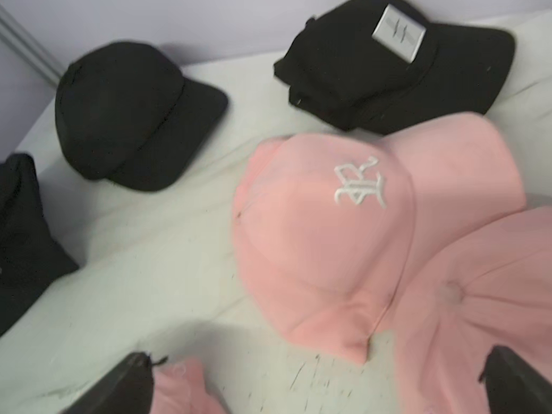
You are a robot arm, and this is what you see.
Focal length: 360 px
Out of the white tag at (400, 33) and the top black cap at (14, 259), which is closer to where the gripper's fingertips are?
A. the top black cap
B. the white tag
B.
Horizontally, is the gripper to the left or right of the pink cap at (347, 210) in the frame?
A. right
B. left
B.
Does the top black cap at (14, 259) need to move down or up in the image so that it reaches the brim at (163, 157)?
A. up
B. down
A.
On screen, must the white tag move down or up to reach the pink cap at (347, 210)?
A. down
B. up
A.
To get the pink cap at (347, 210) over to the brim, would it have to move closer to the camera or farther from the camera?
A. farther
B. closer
A.
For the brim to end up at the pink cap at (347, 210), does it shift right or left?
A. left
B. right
B.
